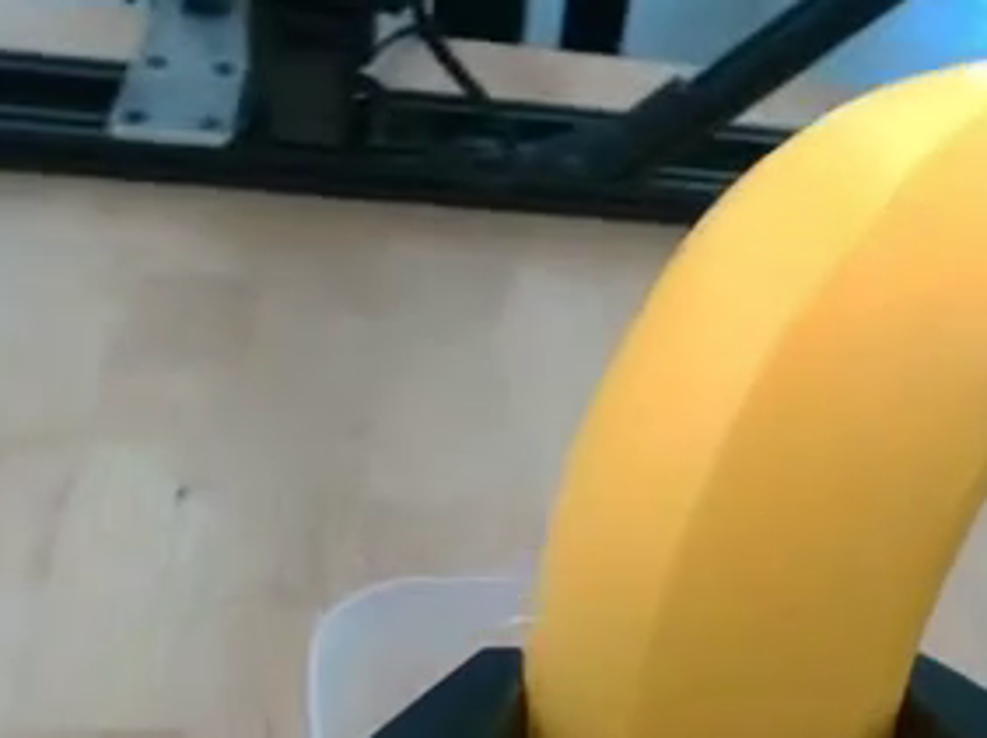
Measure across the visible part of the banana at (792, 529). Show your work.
Real size ≈ 3.3 cm
Edge pixels: (564, 468), (946, 570)
Size in the image = √((946 - 564)² + (570 - 468)²) = 395 px
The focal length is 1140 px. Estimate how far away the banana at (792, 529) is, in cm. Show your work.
Distance from the camera = focal length × real size / size in the image = 1140 × 3.3 / 395 = 9.5 cm
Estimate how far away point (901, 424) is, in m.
0.087
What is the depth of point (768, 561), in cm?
8.7
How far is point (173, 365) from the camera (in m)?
0.413
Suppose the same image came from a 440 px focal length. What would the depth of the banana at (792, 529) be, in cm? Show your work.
Distance from the camera = focal length × real size / size in the image = 440 × 3.3 / 395 = 3.7 cm
